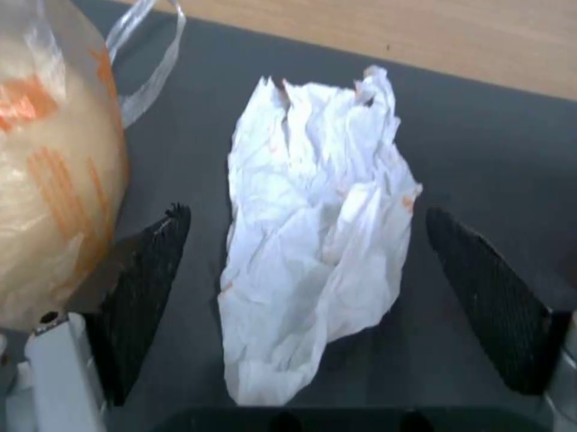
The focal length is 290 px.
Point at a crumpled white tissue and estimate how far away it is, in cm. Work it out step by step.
Position in the image: (312, 241)
Edges: (229, 230), (409, 243)
Apparent size = √((409 - 229)² + (243 - 230)²) = 180 px
Physical size ≈ 7.5 cm
Distance from the camera = focal length · physical size / apparent size = 290 · 7.5 / 180 = 12.1 cm
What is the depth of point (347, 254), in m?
0.109
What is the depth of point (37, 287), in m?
0.095
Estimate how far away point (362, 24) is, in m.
0.232
